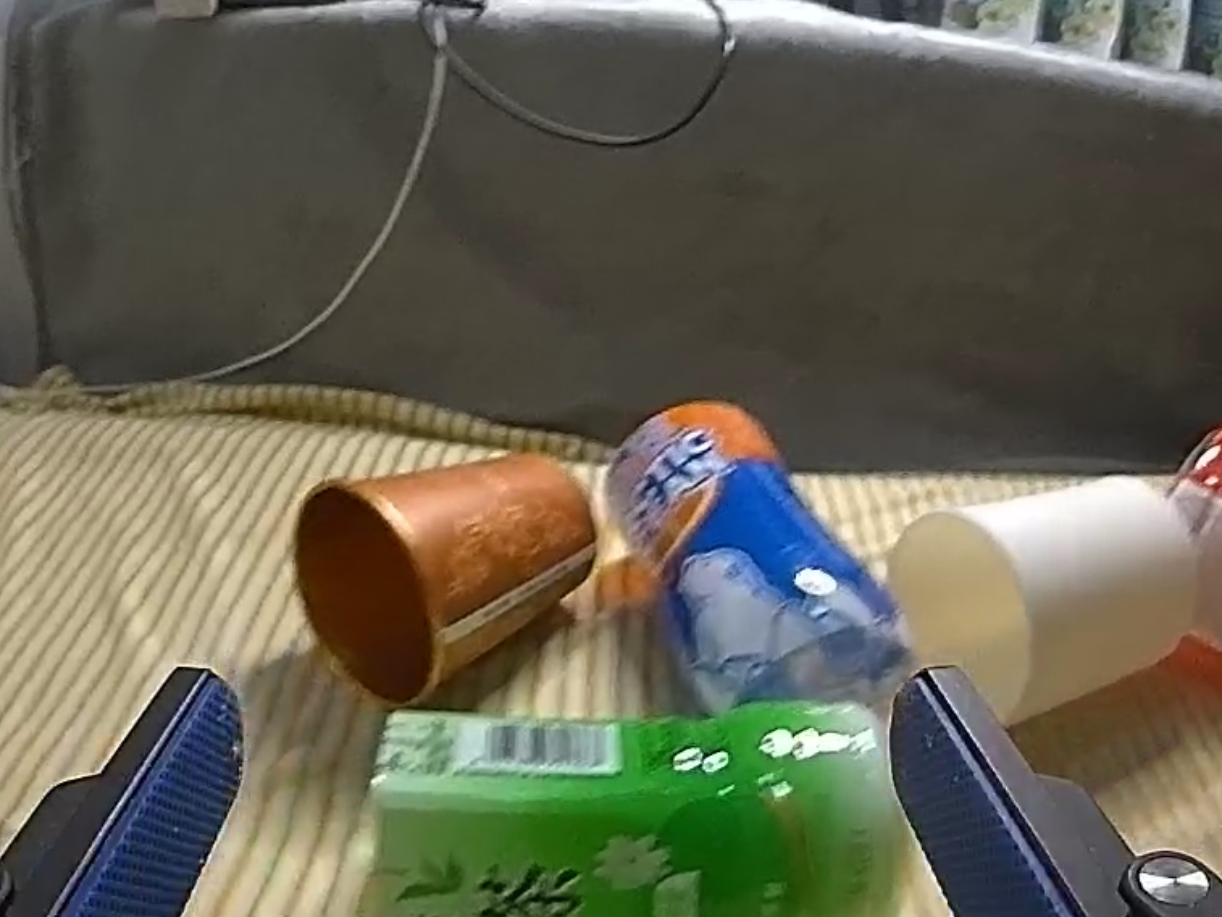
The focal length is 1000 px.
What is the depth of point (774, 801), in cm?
19.3
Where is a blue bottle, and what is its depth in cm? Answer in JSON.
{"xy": [749, 577], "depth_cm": 27.4}
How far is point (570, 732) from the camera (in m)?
0.216
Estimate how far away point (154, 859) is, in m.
0.086
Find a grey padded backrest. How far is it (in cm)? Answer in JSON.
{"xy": [749, 213], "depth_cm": 45.3}
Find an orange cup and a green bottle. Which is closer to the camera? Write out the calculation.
Orange cup: pixel (435, 577), depth: about 27.1 cm
Green bottle: pixel (636, 835), depth: about 19.3 cm
Compare the depths: 19.3 < 27.1
Closer to the camera: green bottle
